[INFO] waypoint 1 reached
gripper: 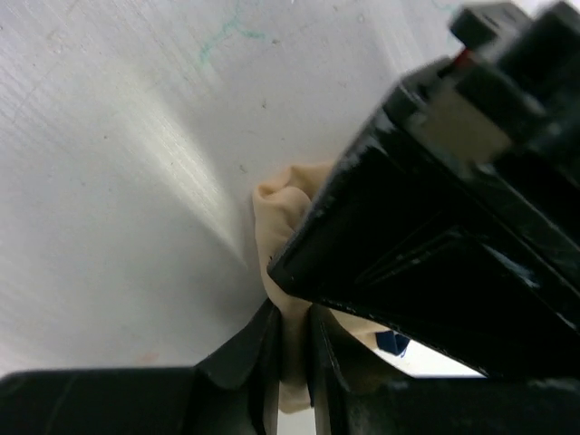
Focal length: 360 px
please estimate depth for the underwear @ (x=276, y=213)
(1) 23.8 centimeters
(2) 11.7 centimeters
(2) 11.7 centimeters

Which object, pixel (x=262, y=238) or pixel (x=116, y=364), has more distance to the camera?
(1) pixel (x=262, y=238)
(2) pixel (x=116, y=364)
(2) pixel (x=116, y=364)

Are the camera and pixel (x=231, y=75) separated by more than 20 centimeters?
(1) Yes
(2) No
(2) No

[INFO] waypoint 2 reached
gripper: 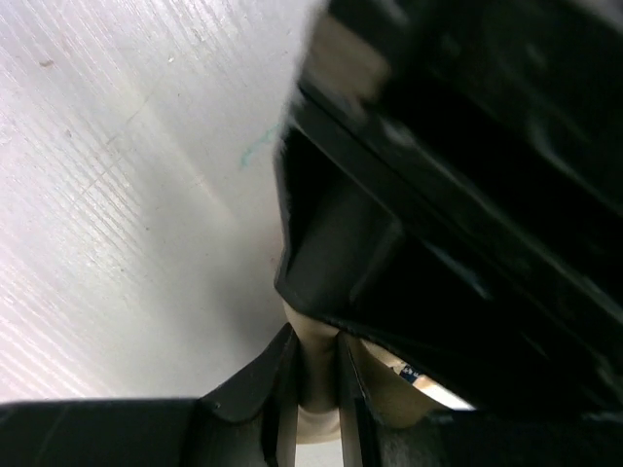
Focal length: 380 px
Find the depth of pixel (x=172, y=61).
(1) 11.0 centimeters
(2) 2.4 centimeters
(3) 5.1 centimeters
(1) 11.0 centimeters

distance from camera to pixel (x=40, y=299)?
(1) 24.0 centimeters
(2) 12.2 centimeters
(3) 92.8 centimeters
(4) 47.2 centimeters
(2) 12.2 centimeters

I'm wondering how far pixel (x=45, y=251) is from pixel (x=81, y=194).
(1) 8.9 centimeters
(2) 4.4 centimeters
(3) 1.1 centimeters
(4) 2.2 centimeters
(4) 2.2 centimeters

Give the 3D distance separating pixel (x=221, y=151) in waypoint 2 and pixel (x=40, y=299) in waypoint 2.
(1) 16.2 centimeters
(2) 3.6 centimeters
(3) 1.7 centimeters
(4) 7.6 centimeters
(4) 7.6 centimeters

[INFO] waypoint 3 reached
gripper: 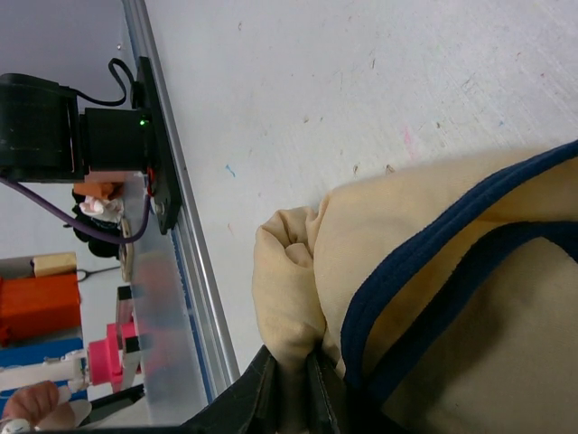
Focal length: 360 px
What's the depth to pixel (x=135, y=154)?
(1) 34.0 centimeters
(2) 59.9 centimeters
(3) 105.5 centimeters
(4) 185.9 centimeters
(1) 34.0 centimeters

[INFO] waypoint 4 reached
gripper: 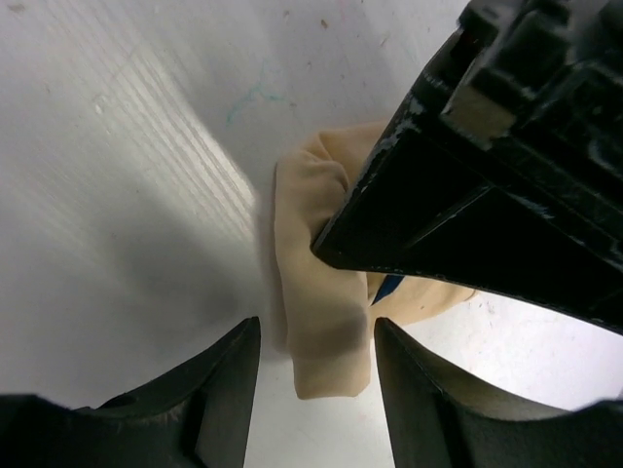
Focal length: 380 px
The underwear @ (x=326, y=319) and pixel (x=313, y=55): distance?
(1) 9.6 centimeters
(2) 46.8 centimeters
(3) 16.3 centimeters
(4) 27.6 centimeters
(1) 9.6 centimeters

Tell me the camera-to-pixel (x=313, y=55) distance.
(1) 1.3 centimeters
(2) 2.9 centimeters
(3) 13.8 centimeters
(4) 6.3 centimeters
(3) 13.8 centimeters

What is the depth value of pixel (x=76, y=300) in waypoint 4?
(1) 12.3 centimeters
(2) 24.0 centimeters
(1) 12.3 centimeters

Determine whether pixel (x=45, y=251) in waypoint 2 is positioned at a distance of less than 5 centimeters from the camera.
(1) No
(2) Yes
(1) No

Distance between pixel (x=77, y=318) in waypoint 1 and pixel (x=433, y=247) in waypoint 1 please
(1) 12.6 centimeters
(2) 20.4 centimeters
(1) 12.6 centimeters

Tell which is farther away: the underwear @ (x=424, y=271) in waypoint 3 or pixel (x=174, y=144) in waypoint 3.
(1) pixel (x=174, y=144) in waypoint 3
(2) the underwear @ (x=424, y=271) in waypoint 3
(1) pixel (x=174, y=144) in waypoint 3

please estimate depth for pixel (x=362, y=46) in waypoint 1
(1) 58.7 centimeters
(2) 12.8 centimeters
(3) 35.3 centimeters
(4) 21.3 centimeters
(2) 12.8 centimeters

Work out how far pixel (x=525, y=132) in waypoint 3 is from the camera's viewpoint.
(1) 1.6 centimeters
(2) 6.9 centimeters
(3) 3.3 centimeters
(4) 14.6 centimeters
(2) 6.9 centimeters

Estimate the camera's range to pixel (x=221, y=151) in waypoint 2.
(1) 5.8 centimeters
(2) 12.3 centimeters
(2) 12.3 centimeters

